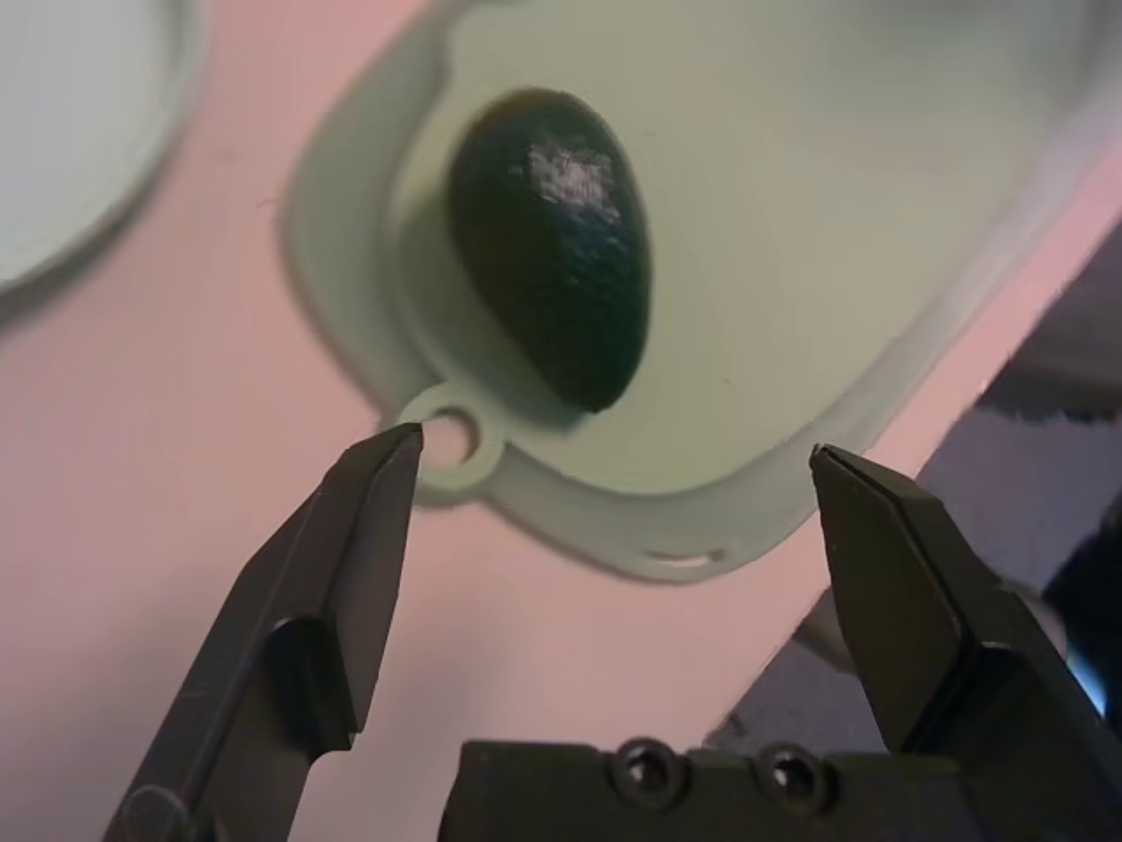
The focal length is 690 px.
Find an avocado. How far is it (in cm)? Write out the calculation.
Pixel: (547, 220)
Edge pixels: (491, 105), (629, 381)
Span in the image = √((629 − 491)² + (381 − 105)²) = 309 px
Physical span ≈ 9.4 cm
Depth = focal length × physical span ÷ span in the image = 690 × 9.4 ÷ 309 = 21.0 cm
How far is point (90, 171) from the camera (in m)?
0.25
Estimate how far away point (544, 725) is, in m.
0.24
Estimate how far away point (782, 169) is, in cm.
25.8
